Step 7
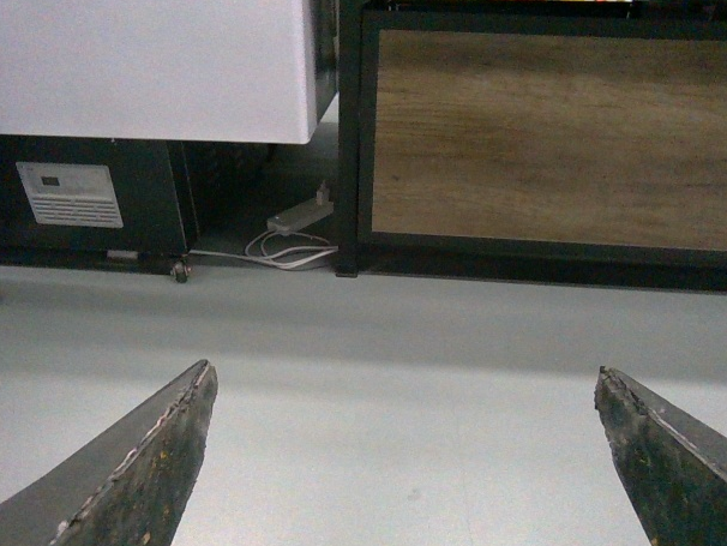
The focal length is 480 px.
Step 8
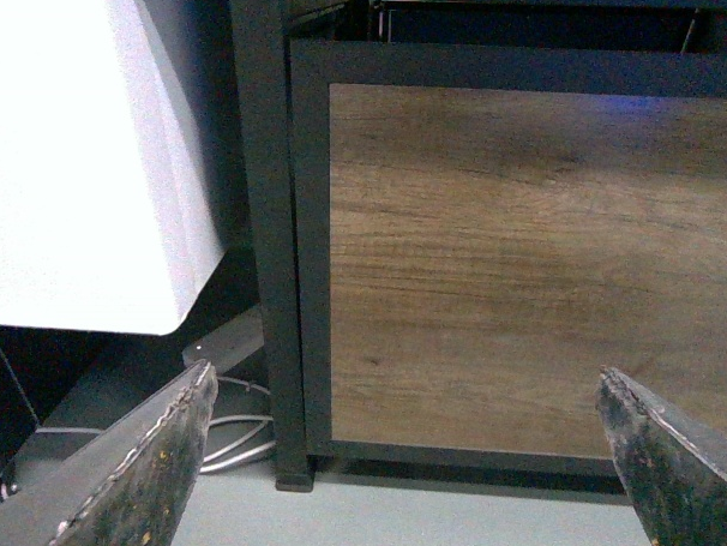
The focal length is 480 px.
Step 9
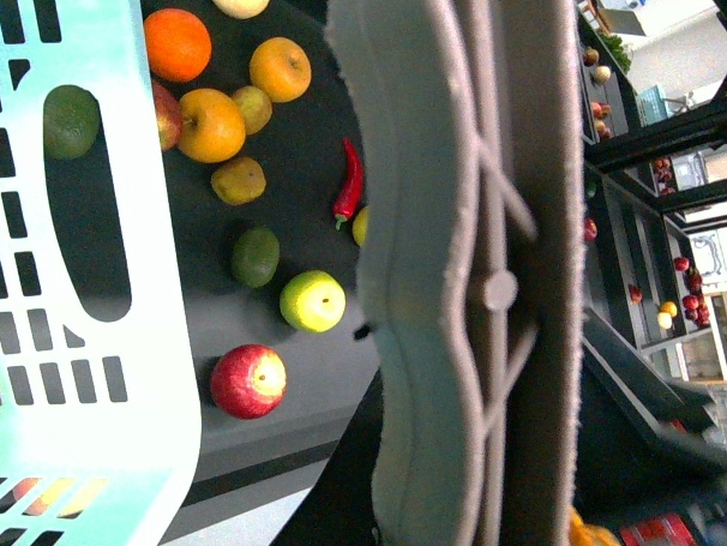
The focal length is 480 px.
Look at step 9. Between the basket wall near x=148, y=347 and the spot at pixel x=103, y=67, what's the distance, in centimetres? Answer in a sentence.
The spot at pixel x=103, y=67 lies at a distance from the basket wall near x=148, y=347 of about 12.5 centimetres.
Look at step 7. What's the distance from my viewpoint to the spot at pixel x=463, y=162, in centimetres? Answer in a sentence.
From the lens, the spot at pixel x=463, y=162 is about 97.5 centimetres away.
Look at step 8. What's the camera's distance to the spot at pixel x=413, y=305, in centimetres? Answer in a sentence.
The camera is separated from the spot at pixel x=413, y=305 by 42.5 centimetres.
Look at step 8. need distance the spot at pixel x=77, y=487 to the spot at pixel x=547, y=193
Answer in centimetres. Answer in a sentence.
The 3D distance between the spot at pixel x=77, y=487 and the spot at pixel x=547, y=193 comes to 35.5 centimetres.
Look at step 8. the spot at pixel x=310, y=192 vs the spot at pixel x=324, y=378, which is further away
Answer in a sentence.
Ranking the spot at pixel x=310, y=192 and the spot at pixel x=324, y=378 by depth, the farther comes out as the spot at pixel x=324, y=378.
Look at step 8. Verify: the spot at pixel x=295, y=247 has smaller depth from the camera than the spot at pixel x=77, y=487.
No
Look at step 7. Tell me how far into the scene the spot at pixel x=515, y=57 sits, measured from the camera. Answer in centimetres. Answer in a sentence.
The camera sees the spot at pixel x=515, y=57 at a depth of 87.2 centimetres.
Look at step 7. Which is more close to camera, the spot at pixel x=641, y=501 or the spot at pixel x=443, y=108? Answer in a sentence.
Between the spot at pixel x=443, y=108 and the spot at pixel x=641, y=501, the nearer to the camera turns out to be the spot at pixel x=641, y=501.
